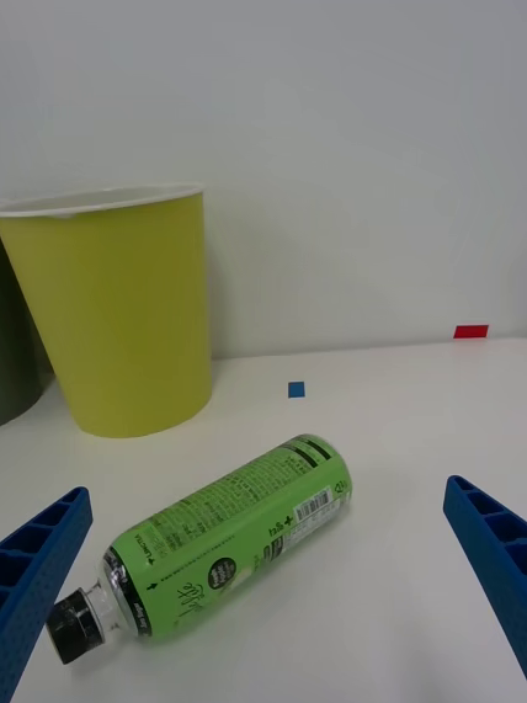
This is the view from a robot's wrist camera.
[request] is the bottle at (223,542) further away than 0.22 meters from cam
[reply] Yes
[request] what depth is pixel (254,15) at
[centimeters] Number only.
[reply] 49.7
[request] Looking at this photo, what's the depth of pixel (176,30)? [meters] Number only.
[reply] 0.503
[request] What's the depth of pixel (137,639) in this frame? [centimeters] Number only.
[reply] 28.8
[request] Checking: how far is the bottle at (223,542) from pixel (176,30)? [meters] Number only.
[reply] 0.502
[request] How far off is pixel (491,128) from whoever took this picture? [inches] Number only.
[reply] 21.4
